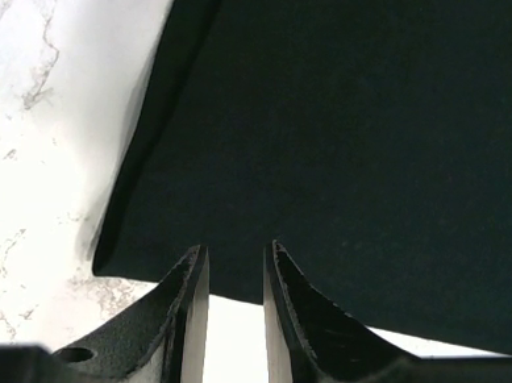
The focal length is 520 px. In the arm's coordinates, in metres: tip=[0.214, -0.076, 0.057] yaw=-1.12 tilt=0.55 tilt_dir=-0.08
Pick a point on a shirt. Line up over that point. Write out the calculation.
Shirt: pixel (403, 74)
Going straight down, the gripper lands at: (194, 194)
Gap right in the picture ≈ 0.082 m
Gap up in the picture ≈ 0.040 m
Picture right, in the arm's axes = (cos(yaw), sin(yaw)) = (cos(-1.12), sin(-1.12)) = (0.436, -0.900)
Picture up, in the arm's axes = (-sin(yaw), cos(yaw)) = (0.900, 0.436)
Move = gap right * picture right + gap up * picture up = 0.082 * (0.436, -0.900) + 0.040 * (0.900, 0.436) = (0.072, -0.056) m
Target = tip + move = (0.214, -0.076) + (0.072, -0.056) = (0.286, -0.132) m
Distance to move = sqrt(0.072^2 + (-0.056)^2) = 0.091 m
Lined up already (within 0.02 m)? 0.091 >= 0.02, so no
